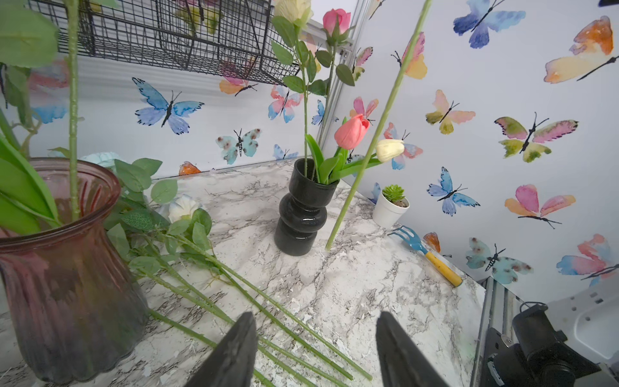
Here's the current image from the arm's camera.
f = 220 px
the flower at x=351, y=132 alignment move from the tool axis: 4.8 cm right, 3.4 cm up
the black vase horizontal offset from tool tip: 1.5 cm left
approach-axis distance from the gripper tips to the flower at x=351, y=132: 20.9 cm
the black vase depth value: 40.1 cm
